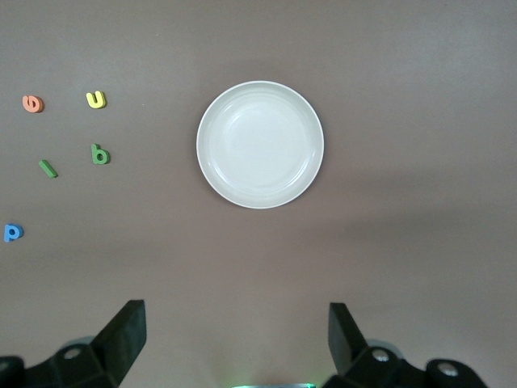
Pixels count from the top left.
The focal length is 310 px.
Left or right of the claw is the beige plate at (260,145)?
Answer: Right, I think.
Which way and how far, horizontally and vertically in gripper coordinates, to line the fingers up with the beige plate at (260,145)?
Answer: The gripper should go 1.4 centimeters right and 10.0 centimeters up.
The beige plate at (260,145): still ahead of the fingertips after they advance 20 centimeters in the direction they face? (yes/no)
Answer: Yes
